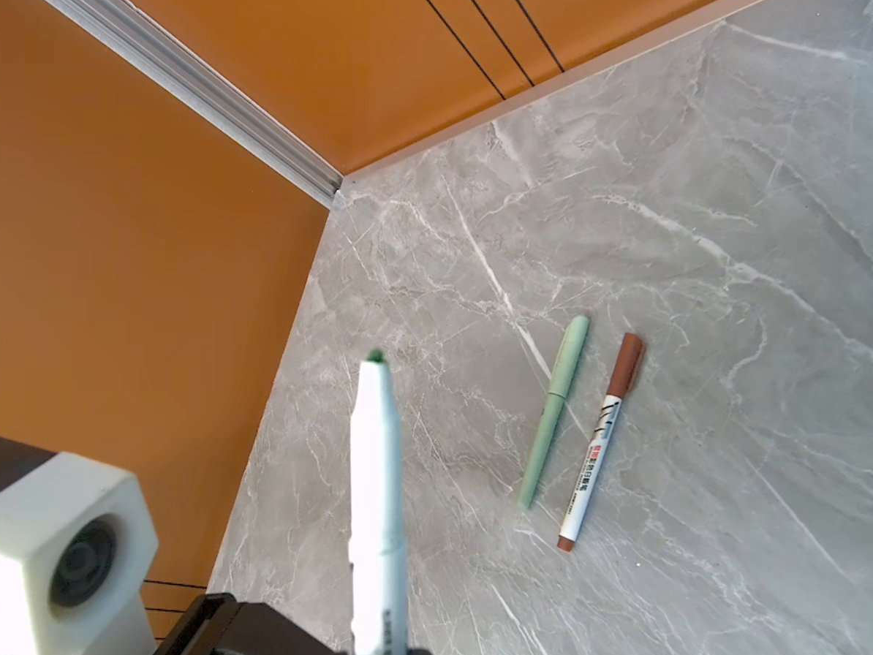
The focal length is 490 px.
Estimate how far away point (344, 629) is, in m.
0.451
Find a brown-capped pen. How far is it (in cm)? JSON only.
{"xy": [602, 439], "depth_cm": 32.2}
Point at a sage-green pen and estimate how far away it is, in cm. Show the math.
Location: (554, 414)
Edges: (522, 507), (582, 314)
Size in pixels = sqrt((582 - 522)^2 + (507 - 314)^2) = 202 px
Actual size: about 13.7 cm
Distance from the camera = focal length * actual size / size in pixels = 490 * 13.7 / 202 = 33.2 cm
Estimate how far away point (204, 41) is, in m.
0.616
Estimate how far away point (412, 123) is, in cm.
63.6
